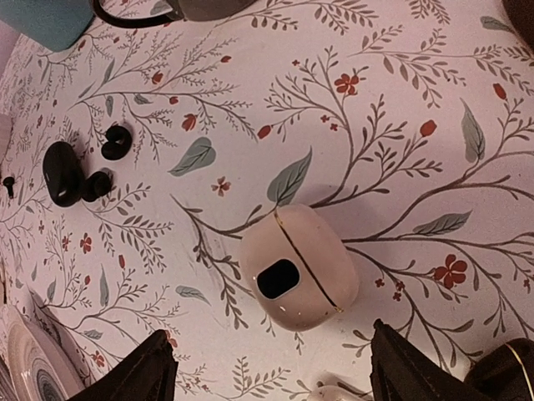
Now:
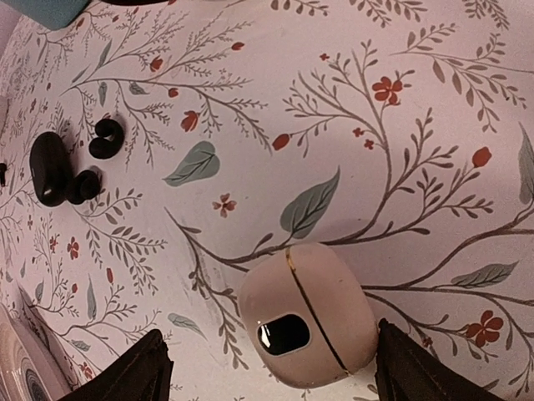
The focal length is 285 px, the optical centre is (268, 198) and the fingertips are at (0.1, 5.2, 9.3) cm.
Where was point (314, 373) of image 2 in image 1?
[306, 311]
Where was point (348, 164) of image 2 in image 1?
[318, 144]
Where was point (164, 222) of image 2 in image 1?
[171, 207]
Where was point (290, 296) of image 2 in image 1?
[280, 245]
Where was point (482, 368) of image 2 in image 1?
[455, 309]
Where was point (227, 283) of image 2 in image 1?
[226, 251]
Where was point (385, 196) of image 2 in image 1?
[349, 166]
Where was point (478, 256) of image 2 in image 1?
[434, 207]
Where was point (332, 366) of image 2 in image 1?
[321, 302]
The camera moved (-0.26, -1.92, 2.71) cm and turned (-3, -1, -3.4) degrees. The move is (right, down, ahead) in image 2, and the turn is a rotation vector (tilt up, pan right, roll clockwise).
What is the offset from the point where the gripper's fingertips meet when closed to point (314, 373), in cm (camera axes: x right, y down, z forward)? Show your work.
In image 1: (306, 311)
Lens distortion: too large to triangulate
Depth by eye ≈ 8.2 cm
Right of the camera ≈ 1.6 cm
Down from the camera ≈ 5.8 cm
From the fingertips = (right, down, depth) - fingertips = (1.6, 5.8, 8.2) - (0.1, 5.2, 9.3) = (1.5, 0.6, -1.1) cm
Between the fingers? yes
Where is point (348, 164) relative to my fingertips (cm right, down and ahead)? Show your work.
In image 1: (318, 144)
Lens distortion: small
Without the rotation = (318, 144) rotated by (3, 1, 3.4) degrees = (327, 131)
Parallax in y = 131 - 164 = -33 px
Pixels from centre = 131 - 198 = -67 px
Depth = (focal length × move down - pixels from centre × move ahead) / parallax = (285 × (-1.92) - (-67) × 2.71) / (-33) = (-547.2 - (-181.57)) / (-33) = -365.63 / (-33) = 11.1 cm
Right of the camera = (x - centre x) × depth / focal length = (348 - 268) × 11.1 / 285 = 3.1 cm
Down from the camera = (y - centre y) × depth / focal length = (164 - 198) × 11.1 / 285 = -1.3 cm
From the fingertips = (right, down, depth) - fingertips = (3.1, -1.3, 11.1) - (0.1, 5.2, 9.3) = (3.0, -6.5, 1.8) cm
Between the fingers? no
